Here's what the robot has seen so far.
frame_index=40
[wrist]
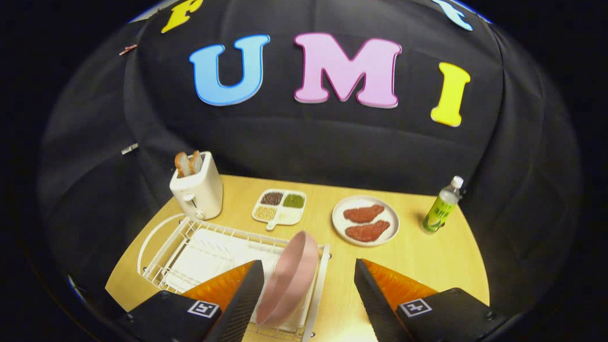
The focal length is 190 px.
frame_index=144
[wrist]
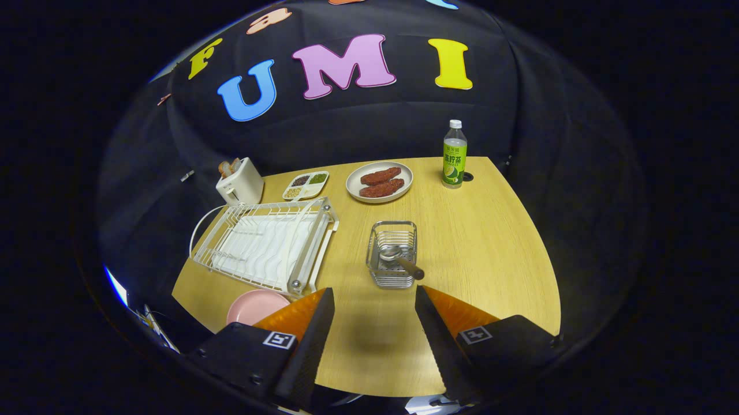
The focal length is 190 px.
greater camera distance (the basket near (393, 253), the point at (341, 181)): The point at (341, 181).
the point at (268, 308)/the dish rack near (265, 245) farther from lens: The dish rack near (265, 245).
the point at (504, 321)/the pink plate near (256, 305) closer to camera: The point at (504, 321).
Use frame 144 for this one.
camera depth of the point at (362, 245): 405 mm.
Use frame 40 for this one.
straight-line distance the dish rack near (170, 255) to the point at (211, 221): 187 mm.
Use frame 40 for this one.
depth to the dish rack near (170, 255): 376 mm.
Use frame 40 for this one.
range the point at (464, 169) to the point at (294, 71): 882 mm.
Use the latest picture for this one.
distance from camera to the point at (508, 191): 445 mm.
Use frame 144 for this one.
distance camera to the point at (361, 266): 365 mm.
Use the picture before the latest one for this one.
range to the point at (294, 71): 540 mm.
